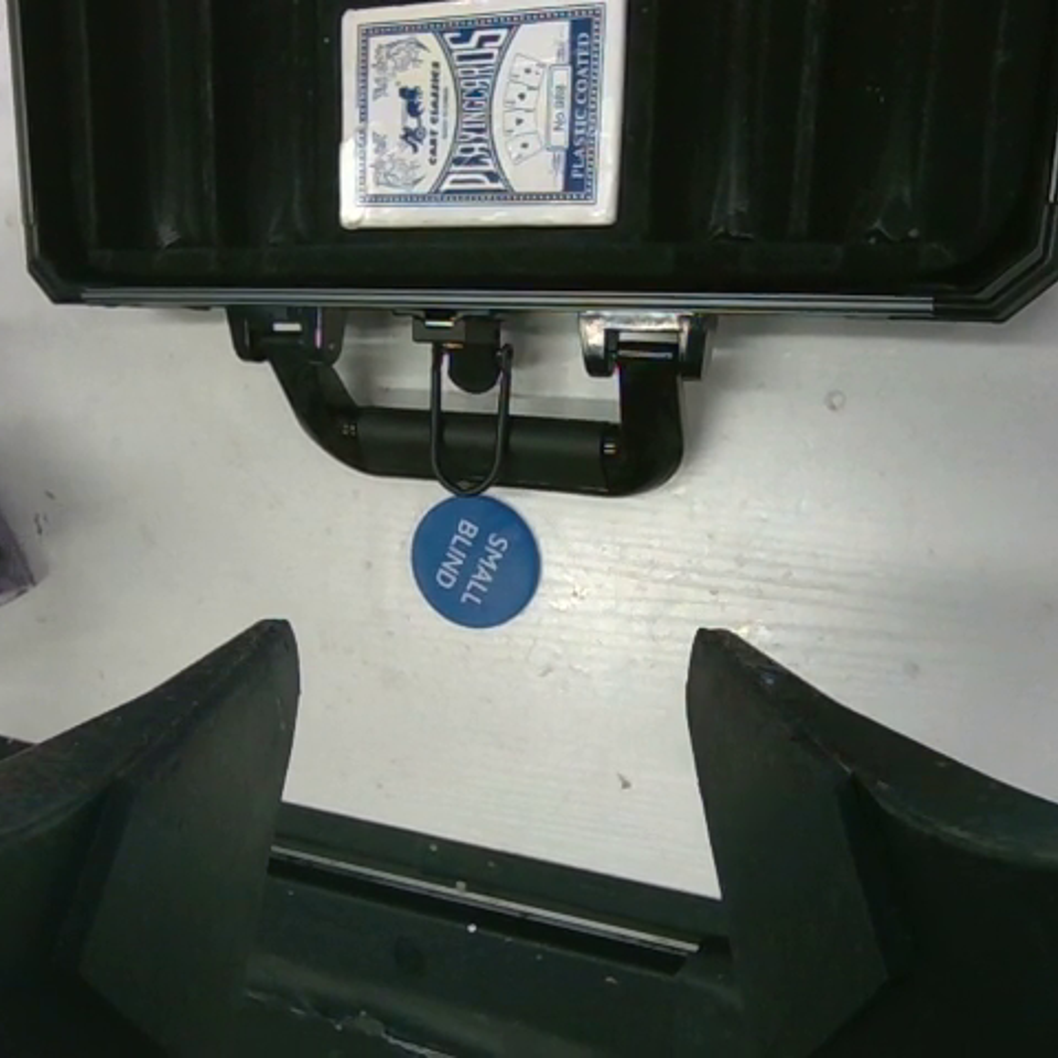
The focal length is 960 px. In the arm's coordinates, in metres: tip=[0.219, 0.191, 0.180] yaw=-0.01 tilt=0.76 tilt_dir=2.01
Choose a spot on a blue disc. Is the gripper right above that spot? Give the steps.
Blue disc: pixel (472, 558)
Spot straight below the gripper: (704, 481)
Error right in the image ~ -0.081 m
Error up in the image ~ -0.033 m
Image right, in the arm's axes = (cos(yaw), sin(yaw)) = (cos(-0.01), sin(-0.01)) = (1.000, -0.010)
Image up, in the arm's axes = (-sin(yaw), cos(yaw)) = (0.010, 1.000)
Move = error right * image right + error up * image up = -0.081 * (1.000, -0.010) + (-0.033) * (0.010, 1.000) = (-0.081, -0.032) m
New position = tip + move = (0.219, 0.191) + (-0.081, -0.032) = (0.138, 0.159) m
Distance to move = sqrt((-0.081)**2 + (-0.032)**2) = 0.087 m
Lined up (within 0.02 m)? 0.087 >= 0.02, so no
